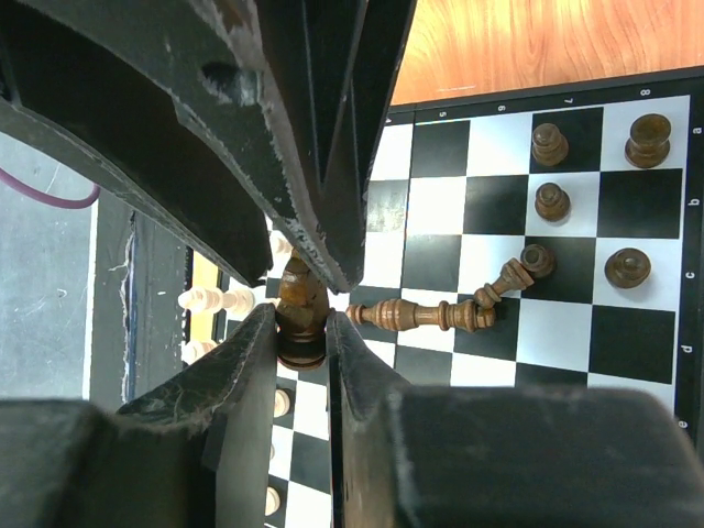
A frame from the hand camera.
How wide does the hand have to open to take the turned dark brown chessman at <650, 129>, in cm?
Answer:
around 1.5 cm
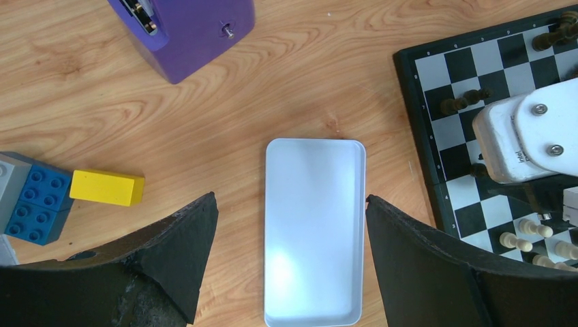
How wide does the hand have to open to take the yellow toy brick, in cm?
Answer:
around 2.6 cm
